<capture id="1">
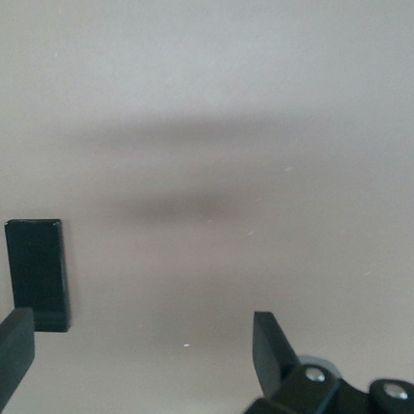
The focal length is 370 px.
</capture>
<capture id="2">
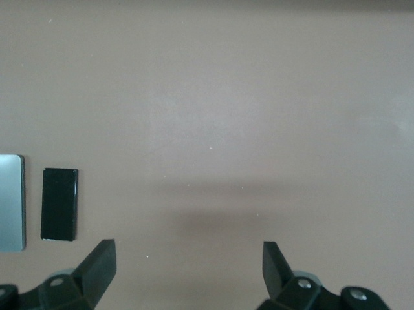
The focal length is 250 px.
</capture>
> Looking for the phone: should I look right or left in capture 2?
left
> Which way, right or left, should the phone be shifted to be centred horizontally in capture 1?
right
